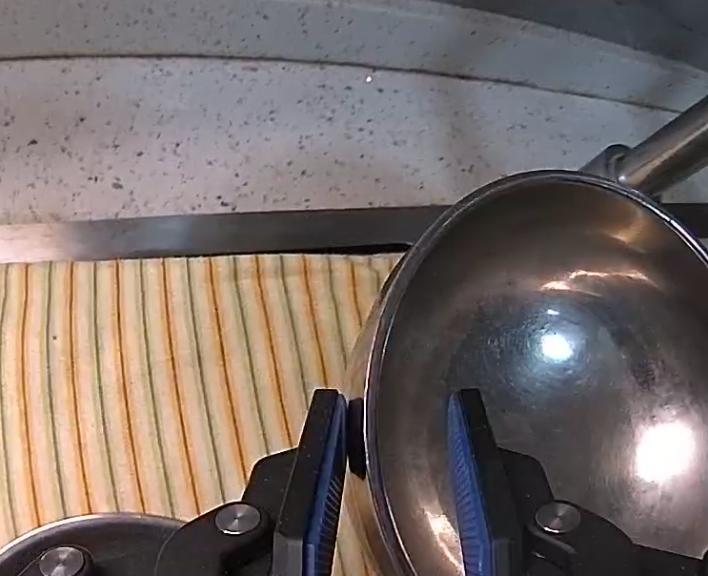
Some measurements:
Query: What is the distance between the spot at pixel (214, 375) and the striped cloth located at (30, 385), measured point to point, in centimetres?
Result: 6.8 cm or so.
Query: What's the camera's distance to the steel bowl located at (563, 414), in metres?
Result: 0.174 m or so.
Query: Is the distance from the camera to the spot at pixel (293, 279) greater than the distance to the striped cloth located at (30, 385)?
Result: yes
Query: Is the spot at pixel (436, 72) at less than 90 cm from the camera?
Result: yes
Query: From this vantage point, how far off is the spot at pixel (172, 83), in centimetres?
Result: Estimated at 28.0 cm.
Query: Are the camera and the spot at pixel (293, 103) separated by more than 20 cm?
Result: yes
